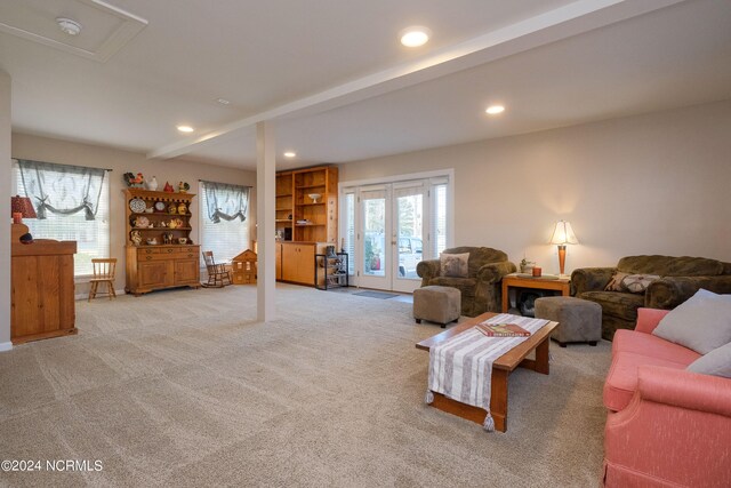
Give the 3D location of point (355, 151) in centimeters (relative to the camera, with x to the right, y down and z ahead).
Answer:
(-18, -167, 655)

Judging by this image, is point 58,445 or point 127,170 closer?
point 58,445

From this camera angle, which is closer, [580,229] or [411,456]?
[411,456]

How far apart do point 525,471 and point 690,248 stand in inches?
157

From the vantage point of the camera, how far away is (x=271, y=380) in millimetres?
2717

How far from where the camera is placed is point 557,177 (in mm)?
5035

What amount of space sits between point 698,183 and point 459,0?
3.78m

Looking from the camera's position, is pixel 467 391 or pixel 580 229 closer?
pixel 467 391

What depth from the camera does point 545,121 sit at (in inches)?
187

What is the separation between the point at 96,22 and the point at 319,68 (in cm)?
163

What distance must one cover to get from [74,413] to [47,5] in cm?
260

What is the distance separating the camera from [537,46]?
2666mm

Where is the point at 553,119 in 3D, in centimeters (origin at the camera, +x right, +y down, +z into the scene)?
(241, -160, 465)

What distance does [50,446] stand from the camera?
1.88 metres

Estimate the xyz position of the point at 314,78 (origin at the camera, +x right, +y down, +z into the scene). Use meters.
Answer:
(-0.48, -1.57, 3.44)

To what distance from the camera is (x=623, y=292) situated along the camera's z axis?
12.8 feet

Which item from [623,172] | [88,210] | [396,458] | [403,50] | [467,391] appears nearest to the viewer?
[396,458]

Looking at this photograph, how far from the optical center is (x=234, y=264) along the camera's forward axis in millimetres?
7852

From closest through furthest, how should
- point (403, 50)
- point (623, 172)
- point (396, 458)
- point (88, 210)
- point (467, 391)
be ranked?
point (396, 458)
point (467, 391)
point (403, 50)
point (623, 172)
point (88, 210)

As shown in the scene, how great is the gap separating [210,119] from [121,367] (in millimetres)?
3188

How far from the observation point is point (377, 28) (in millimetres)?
2570

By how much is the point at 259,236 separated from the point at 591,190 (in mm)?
4317

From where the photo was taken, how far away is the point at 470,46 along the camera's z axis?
271cm
